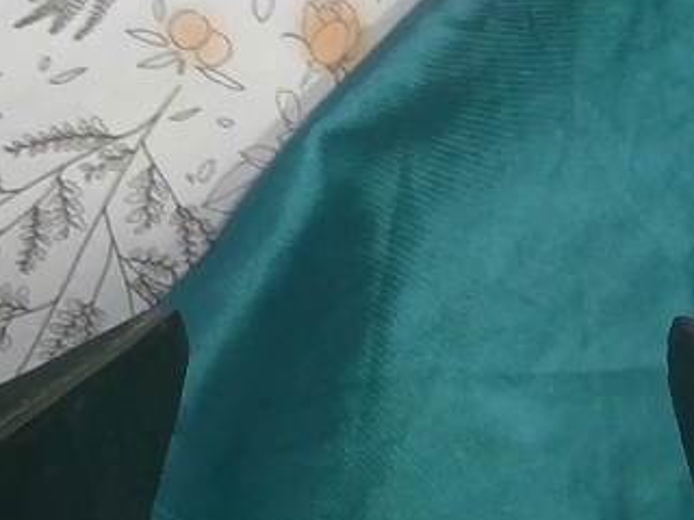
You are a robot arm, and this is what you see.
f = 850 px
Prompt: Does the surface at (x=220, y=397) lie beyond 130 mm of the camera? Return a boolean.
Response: True

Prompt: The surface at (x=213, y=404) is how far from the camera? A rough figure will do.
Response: ~221 mm.

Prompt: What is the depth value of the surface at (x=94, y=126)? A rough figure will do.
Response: ~228 mm.

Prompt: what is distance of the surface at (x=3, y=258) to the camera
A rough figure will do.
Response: ~226 mm.

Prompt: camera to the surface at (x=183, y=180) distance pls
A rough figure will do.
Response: ~233 mm.

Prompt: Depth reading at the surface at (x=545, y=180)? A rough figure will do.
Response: ~251 mm.

